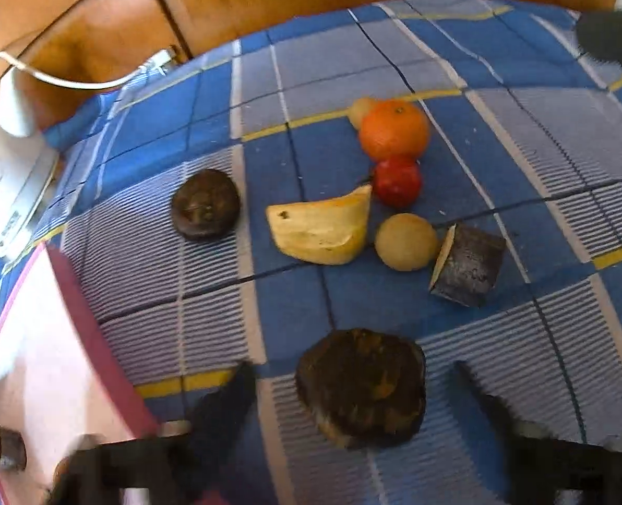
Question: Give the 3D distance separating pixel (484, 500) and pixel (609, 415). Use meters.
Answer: 0.074 meters.

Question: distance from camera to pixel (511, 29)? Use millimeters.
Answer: 243 millimeters.

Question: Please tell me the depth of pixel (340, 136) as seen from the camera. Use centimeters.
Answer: 19.8 centimeters.

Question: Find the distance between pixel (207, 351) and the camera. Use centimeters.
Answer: 14.7 centimeters.

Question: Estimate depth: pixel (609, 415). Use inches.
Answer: 3.3 inches.

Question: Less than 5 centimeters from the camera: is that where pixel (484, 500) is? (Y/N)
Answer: N.

